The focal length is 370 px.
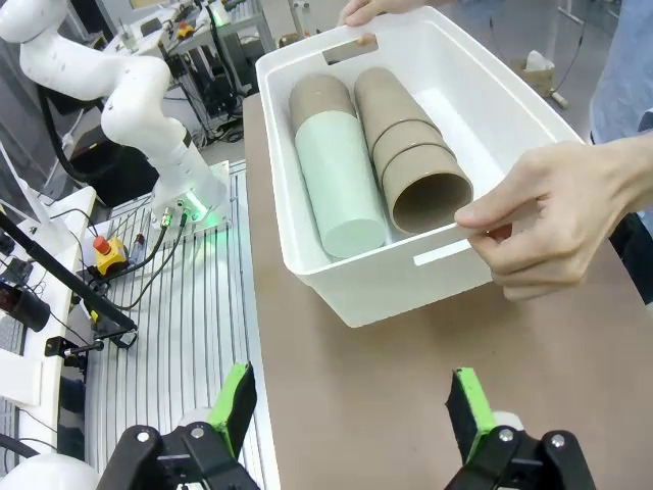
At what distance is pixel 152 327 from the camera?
2.486ft

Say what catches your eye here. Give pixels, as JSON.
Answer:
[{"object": "mint-green cup", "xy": [338, 183]}]

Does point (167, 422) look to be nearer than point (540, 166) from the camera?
No

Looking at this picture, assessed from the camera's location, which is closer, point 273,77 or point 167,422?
point 273,77

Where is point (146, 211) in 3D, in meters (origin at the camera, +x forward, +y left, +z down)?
(0.963, 0.521, -0.132)

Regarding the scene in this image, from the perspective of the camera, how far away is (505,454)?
0.255 feet

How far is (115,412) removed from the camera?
0.659m

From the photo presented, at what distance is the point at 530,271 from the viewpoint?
0.679 ft

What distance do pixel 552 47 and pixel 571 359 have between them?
217.7 cm

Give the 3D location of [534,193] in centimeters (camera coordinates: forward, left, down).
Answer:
(19.5, -12.6, -3.9)

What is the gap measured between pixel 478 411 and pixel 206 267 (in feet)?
2.594

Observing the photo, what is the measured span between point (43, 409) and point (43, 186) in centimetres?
375.8

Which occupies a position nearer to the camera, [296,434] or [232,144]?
[296,434]

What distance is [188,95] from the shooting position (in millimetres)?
2116

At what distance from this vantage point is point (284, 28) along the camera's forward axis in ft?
10.561

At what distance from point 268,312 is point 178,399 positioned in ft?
1.003

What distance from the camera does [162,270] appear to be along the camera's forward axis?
2.761 ft

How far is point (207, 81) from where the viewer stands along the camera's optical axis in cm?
230.4
